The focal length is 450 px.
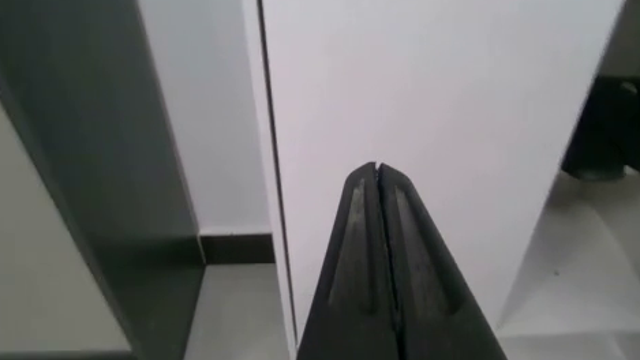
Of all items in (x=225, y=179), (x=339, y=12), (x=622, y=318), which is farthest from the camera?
(x=225, y=179)

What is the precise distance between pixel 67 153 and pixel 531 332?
1.608 feet

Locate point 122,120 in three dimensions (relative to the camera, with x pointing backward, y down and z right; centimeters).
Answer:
(-45.3, -5.9, -19.7)

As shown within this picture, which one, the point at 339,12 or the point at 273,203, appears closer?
the point at 339,12

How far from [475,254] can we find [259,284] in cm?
39.0

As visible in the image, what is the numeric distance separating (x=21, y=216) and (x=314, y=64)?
26.1cm

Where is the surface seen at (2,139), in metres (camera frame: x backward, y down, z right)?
(-0.313, -0.027, -0.217)

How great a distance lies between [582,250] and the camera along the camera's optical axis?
0.557 metres

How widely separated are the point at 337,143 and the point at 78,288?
27.9 cm

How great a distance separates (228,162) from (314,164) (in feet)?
1.032

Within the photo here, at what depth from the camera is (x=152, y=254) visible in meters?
0.516

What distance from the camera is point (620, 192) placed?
565 mm

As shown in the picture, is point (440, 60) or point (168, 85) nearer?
point (440, 60)

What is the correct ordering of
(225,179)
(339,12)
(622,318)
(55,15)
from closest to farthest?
1. (339,12)
2. (55,15)
3. (622,318)
4. (225,179)

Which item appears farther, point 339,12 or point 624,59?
point 624,59

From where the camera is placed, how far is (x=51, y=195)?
345mm

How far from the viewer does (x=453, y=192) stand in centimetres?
34.8

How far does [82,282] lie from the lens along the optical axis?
0.404m

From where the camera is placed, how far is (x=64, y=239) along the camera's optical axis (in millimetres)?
372

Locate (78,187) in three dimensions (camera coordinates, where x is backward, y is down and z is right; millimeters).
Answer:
(-371, 6, -198)

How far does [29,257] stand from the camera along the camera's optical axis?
0.383m

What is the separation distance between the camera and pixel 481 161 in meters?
0.330

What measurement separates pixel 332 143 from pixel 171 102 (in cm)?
32.3
